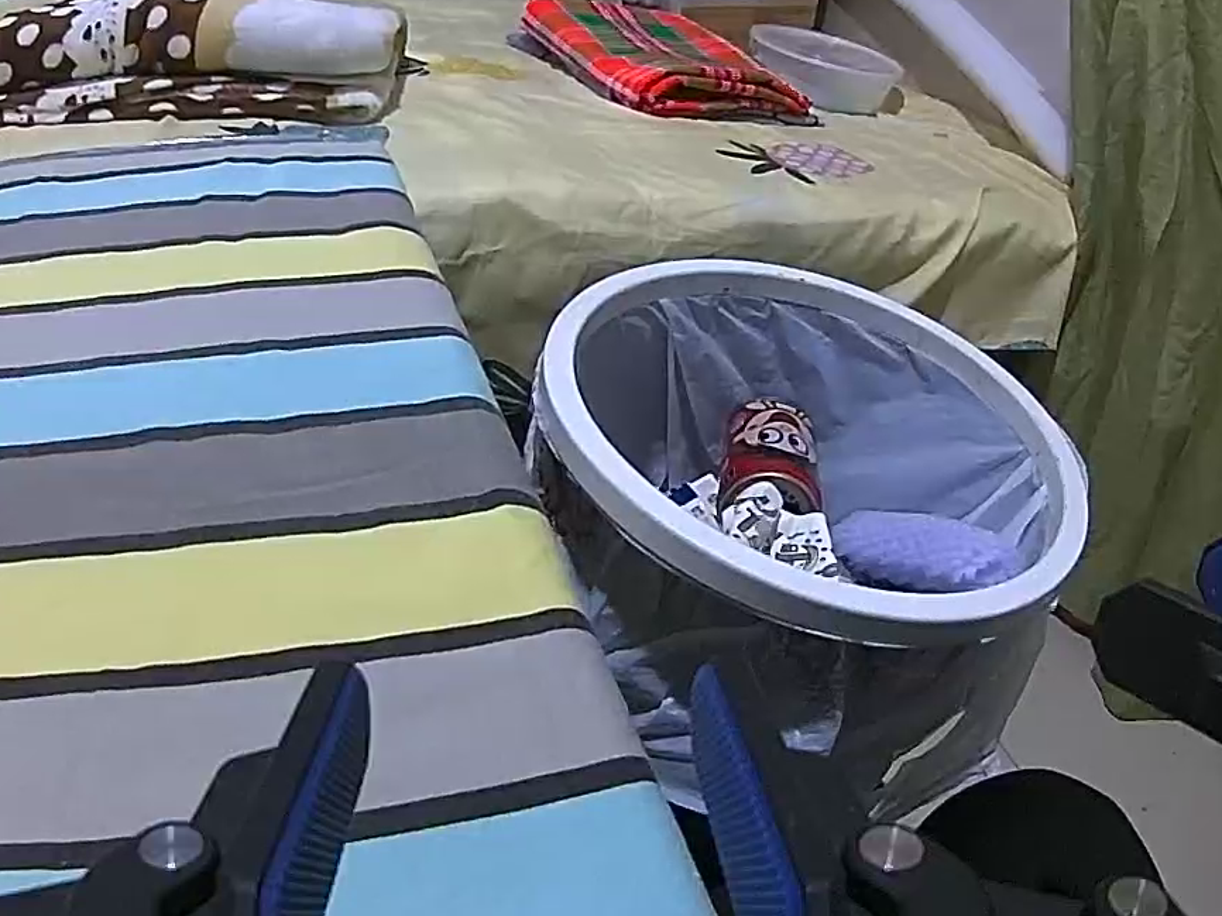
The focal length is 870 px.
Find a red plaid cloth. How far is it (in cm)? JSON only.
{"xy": [651, 61], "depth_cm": 89.7}
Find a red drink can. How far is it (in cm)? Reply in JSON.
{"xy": [768, 436], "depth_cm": 40.9}
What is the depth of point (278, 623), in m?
0.229
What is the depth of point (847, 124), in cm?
101.6
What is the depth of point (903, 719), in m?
0.293
